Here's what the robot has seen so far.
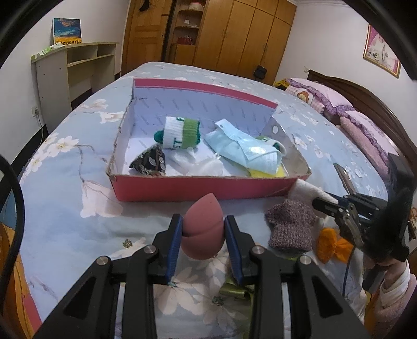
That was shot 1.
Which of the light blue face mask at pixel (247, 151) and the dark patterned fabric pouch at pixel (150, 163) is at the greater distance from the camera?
the light blue face mask
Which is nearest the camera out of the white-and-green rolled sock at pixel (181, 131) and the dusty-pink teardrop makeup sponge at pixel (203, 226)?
the dusty-pink teardrop makeup sponge
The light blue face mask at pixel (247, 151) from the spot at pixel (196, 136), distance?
approx. 0.076m
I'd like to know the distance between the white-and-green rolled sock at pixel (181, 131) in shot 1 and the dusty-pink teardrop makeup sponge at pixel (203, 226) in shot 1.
approx. 0.141m
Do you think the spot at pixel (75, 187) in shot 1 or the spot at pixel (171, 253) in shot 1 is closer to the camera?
the spot at pixel (171, 253) in shot 1
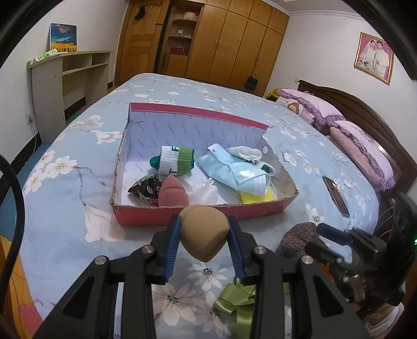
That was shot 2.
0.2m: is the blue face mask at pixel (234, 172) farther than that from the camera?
yes
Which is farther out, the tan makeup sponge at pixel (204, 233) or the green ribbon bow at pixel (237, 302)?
the green ribbon bow
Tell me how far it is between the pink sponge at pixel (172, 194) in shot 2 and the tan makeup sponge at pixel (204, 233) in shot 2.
approx. 0.091m
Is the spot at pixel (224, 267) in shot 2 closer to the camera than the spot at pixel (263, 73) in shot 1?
yes
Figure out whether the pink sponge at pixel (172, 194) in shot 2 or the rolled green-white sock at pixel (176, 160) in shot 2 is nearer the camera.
the pink sponge
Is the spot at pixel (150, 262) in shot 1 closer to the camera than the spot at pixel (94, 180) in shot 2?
yes
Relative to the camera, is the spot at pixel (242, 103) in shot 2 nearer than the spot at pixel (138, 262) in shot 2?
no
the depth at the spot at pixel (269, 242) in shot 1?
approx. 0.167m
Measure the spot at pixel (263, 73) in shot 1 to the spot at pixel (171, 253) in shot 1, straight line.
approx. 3.193m
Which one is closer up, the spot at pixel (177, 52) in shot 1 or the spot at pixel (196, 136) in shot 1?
the spot at pixel (196, 136) in shot 1
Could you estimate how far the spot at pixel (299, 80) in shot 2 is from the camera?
approx. 1.790m
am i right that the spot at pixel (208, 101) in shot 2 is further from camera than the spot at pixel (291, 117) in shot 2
no
